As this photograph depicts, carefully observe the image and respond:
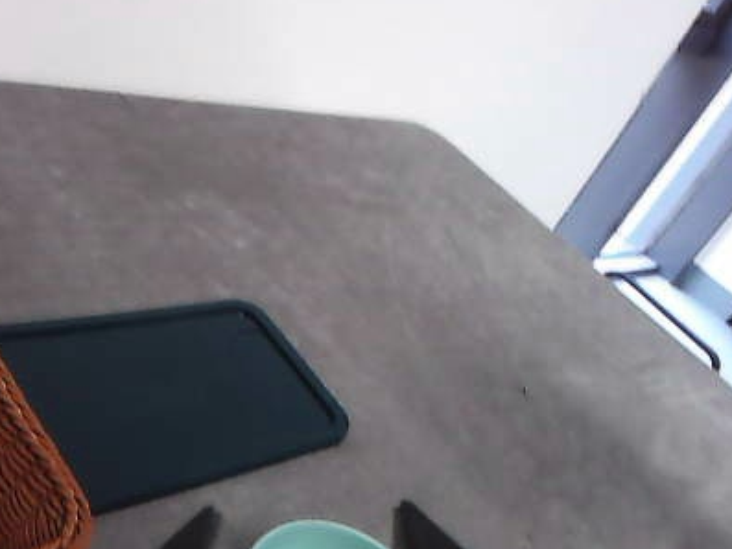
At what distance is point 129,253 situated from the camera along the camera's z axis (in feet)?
2.338

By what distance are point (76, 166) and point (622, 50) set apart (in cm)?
114.8

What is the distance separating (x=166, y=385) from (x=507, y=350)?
0.402 metres

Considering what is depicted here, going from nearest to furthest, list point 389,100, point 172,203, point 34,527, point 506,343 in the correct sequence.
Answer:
point 34,527, point 172,203, point 506,343, point 389,100

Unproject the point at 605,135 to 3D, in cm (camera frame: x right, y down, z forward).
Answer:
(49.4, -28.7, 180.1)

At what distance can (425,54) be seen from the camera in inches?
49.50

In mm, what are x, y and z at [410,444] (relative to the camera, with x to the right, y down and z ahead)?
(36, 138, 673)

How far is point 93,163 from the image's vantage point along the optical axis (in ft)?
2.640

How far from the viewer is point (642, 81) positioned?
1737 millimetres

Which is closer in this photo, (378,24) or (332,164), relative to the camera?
(332,164)

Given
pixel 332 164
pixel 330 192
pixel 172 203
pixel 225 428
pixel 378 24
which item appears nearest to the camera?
pixel 225 428

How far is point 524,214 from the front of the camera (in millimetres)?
1219

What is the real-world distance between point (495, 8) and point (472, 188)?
0.288 metres

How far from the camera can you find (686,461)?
85.6 centimetres

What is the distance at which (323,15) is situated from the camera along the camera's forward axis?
3.548ft

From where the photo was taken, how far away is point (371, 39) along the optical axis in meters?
1.167

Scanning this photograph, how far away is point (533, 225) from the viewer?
1200 millimetres

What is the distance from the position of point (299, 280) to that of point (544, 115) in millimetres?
929

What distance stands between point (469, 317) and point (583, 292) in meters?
0.255

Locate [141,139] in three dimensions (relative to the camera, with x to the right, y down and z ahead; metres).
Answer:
(-0.239, -0.144, 0.886)

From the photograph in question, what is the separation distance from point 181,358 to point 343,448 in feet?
0.466

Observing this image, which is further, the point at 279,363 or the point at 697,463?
the point at 697,463

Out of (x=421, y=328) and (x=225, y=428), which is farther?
(x=421, y=328)
